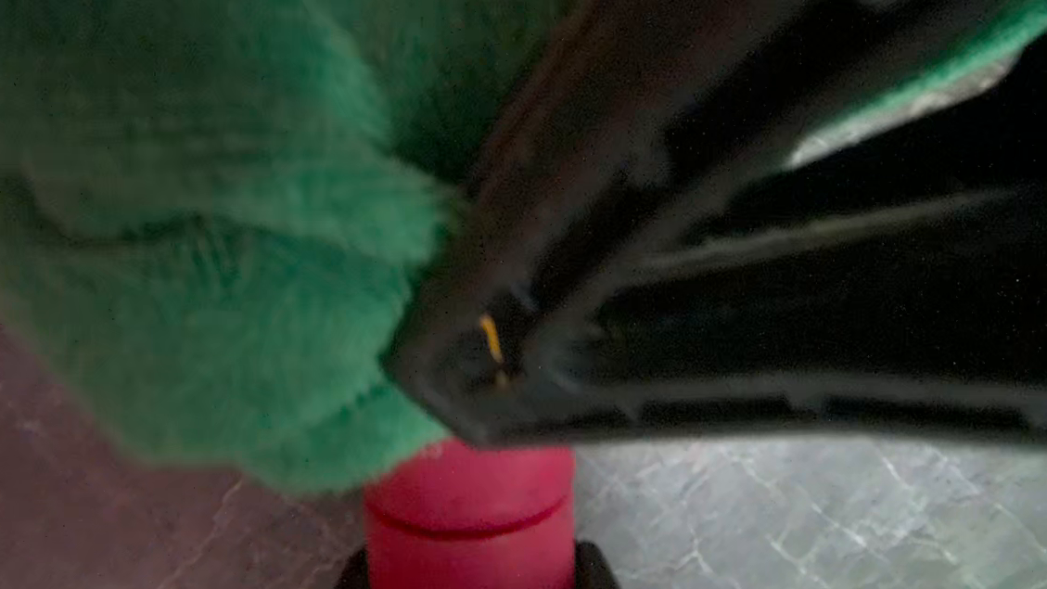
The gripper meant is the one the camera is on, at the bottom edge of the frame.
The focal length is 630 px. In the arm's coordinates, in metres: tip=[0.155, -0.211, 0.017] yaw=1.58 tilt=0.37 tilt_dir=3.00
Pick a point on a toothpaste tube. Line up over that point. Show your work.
Toothpaste tube: at (467, 509)
Spot straight below the gripper: (471, 540)
Gap right in the image ≈ -0.002 m
Gap up in the image ≈ 0.020 m
Image right, in the arm's axes = (cos(yaw), sin(yaw)) = (cos(1.58), sin(1.58)) = (-0.009, 1.000)
Image up, in the arm's axes = (-sin(yaw), cos(yaw)) = (-1.000, -0.009)
Move = gap right × image right + gap up × image up = -0.002 × (-0.009, 1.000) + 0.020 × (-1.000, -0.009) = (-0.020, -0.002) m
New position = tip + move = (0.155, -0.211) + (-0.020, -0.002) = (0.135, -0.213) m
Distance to move = √((-0.020)² + (-0.002)²) = 0.02010 m
Lined up before the move (within 0.02 m)? 0.02010 ≥ 0.02, so no
